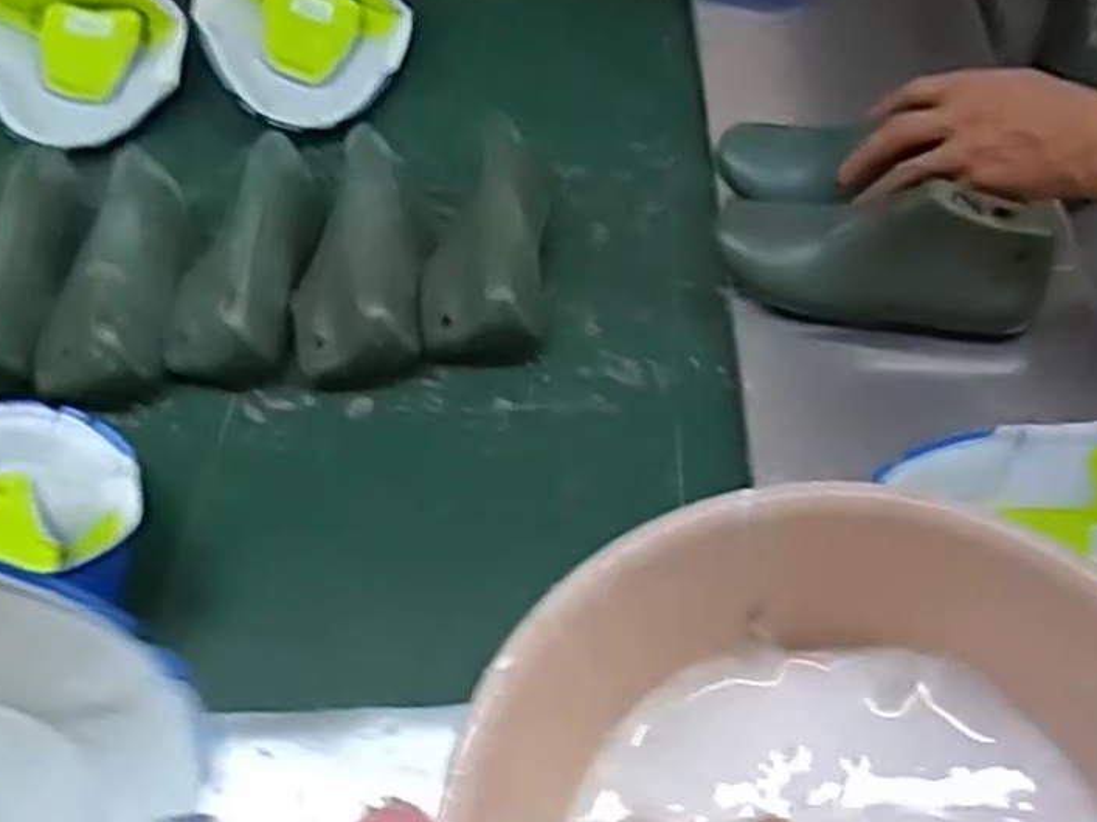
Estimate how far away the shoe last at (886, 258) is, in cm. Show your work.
Endpoints: (714, 234), (1054, 263)
True span ≈ 22.1 cm
Span in the image = √((1054 - 714)² + (263 - 234)²) = 341 px
Focal length ≈ 1080 px
Depth = focal length · true span / span in the image = 1080 · 22.1 / 341 = 70.0 cm
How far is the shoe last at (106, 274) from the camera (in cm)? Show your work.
Endpoints: (142, 148), (91, 405)
True span ≈ 18.8 cm
Span in the image = √((142 - 91)² + (405 - 148)²) = 262 px
Depth = focal length · true span / span in the image = 1080 · 18.8 / 262 = 77.5 cm
